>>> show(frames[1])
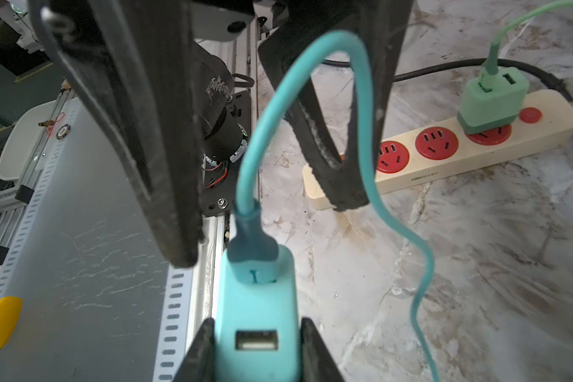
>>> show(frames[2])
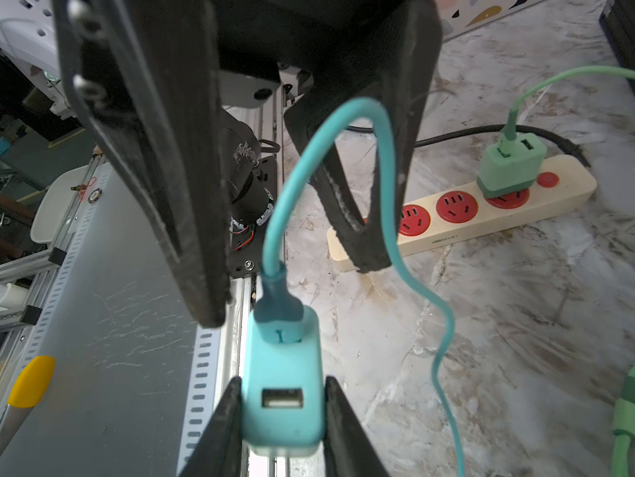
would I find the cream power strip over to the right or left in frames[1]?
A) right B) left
A
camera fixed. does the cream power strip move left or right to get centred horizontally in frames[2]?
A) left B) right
A
